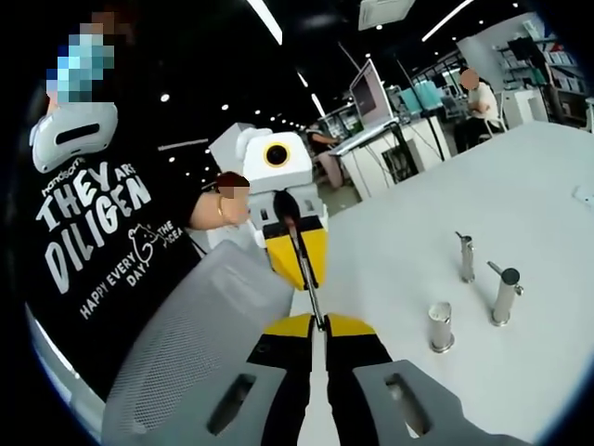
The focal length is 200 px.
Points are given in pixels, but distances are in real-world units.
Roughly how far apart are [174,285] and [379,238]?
1.233ft

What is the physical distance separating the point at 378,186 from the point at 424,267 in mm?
1859

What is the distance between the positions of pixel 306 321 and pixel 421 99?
1.929 metres

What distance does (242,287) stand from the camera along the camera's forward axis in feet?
1.029

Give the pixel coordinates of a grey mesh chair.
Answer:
(186, 334)

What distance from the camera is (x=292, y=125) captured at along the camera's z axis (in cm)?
476.6

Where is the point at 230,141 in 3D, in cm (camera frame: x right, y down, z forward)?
(-175.1, -190.3, 384.9)

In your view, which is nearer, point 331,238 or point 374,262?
point 374,262

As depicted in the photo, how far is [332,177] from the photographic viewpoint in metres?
3.656

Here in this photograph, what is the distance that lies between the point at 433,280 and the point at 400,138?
73.8 cm

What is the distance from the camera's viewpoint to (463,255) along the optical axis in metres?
0.168

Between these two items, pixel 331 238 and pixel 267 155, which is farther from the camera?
pixel 331 238

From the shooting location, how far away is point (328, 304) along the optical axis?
289 millimetres

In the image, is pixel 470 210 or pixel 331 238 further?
pixel 331 238

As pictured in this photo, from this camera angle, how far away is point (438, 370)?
11.7 cm

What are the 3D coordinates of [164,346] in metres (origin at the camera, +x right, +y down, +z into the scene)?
(-0.179, 0.147, 0.160)

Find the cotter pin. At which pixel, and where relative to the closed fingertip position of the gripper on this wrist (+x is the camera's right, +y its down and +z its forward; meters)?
[306,273], offset (-0.006, -0.030, 0.007)

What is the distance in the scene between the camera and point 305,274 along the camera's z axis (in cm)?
13.2

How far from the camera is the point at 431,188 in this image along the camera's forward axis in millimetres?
418
